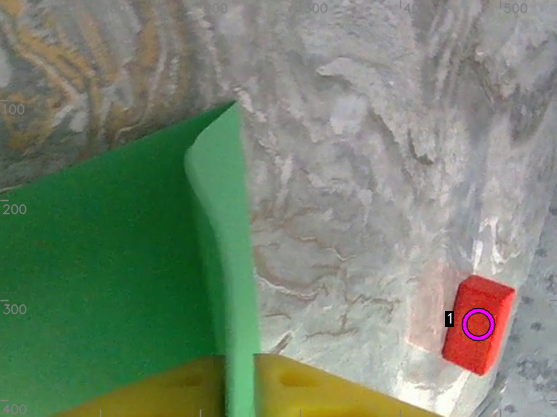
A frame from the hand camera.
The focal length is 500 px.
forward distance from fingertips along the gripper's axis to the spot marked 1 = 20 cm.
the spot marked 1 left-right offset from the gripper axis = Right 17 cm.
